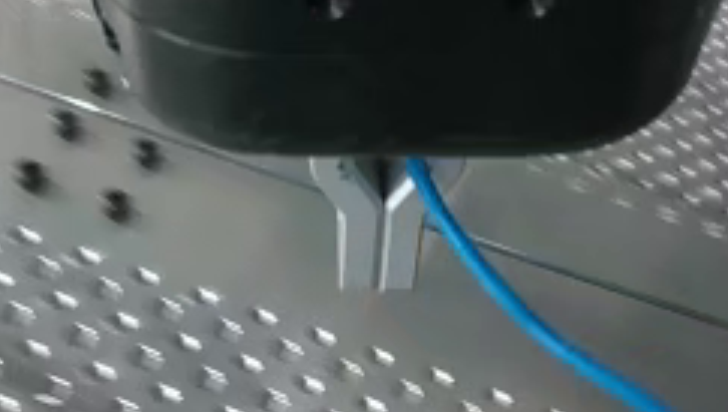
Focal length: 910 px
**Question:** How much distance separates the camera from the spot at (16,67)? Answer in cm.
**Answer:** It's about 34.6cm away.

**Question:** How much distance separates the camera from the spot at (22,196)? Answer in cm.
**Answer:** It's about 30.1cm away.

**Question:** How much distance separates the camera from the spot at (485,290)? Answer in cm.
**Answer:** It's about 33.2cm away.

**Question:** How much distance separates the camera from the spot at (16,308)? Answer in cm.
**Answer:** It's about 27.0cm away.

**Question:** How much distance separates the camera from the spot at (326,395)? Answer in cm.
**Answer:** It's about 27.9cm away.

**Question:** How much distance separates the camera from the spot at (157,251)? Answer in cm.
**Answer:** It's about 30.1cm away.

